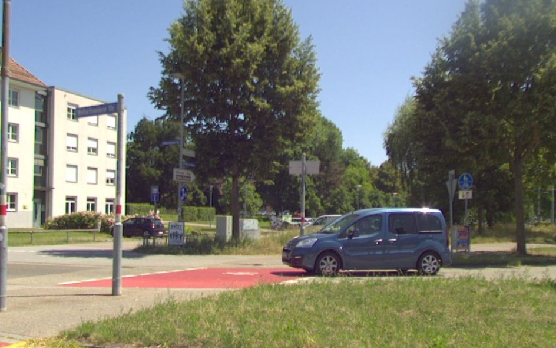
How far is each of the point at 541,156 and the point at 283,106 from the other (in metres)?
11.1

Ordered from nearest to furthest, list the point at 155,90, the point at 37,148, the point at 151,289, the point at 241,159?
1. the point at 151,289
2. the point at 155,90
3. the point at 241,159
4. the point at 37,148

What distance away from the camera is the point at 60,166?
50.1m

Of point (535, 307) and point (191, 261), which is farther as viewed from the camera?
point (191, 261)

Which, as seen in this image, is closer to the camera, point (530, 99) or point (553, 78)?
point (553, 78)

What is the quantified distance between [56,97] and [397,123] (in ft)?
94.3

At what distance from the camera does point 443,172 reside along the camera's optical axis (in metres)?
25.2

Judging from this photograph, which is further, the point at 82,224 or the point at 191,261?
the point at 82,224

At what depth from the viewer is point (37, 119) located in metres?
47.6

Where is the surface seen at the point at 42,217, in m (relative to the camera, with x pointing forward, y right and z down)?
(48.66, -20.23, 3.59)

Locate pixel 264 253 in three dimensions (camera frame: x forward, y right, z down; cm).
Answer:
(2356, -57, 312)

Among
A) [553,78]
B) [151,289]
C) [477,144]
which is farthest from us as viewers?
[477,144]

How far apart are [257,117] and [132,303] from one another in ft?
47.9

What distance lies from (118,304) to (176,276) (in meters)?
5.63

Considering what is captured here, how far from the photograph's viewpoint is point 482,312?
328 inches

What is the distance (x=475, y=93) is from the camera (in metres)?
23.2

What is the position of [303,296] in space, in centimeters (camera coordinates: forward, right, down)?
(998, 42, 203)

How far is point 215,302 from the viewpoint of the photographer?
9.35 metres

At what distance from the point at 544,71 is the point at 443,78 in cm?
502

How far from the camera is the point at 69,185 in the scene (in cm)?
5093

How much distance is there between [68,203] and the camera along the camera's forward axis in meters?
50.7

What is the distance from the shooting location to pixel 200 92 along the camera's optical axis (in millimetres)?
24004

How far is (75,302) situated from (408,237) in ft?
28.4
